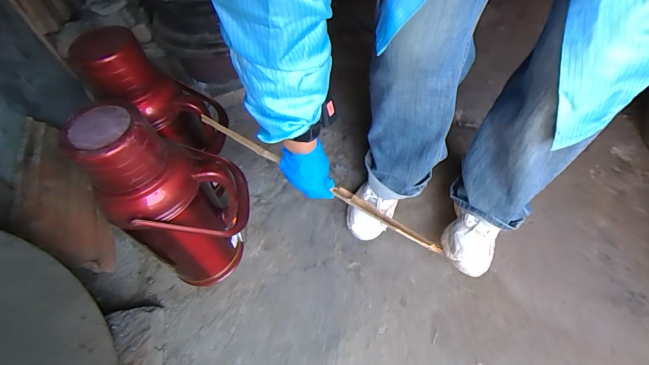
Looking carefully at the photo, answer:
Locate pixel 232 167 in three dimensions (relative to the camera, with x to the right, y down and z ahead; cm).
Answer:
(-16.6, -2.7, 59.1)

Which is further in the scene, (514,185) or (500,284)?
(500,284)

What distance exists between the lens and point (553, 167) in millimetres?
491

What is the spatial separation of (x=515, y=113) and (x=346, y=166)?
0.461 meters

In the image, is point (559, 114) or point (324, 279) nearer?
point (559, 114)

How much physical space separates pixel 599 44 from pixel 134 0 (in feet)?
3.614

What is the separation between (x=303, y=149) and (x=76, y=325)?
46.1 cm

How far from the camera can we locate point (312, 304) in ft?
2.235

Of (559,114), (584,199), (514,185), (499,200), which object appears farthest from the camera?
(584,199)

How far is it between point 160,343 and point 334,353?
0.345m

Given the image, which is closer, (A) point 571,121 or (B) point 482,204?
(A) point 571,121

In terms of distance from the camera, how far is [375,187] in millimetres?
718

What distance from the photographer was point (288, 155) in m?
0.549

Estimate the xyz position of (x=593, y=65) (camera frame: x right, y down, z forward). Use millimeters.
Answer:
(271, -118, 331)

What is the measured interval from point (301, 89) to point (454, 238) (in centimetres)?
42.7

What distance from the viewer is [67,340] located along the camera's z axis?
0.499 metres

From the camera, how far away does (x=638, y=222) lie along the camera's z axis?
732mm

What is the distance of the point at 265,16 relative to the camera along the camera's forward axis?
11.45 inches

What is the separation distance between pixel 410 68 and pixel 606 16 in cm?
18.7

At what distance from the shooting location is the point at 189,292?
2.325 ft

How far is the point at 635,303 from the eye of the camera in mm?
652

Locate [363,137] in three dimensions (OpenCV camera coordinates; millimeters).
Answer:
(110, -128, 926)

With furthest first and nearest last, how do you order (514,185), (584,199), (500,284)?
(584,199), (500,284), (514,185)
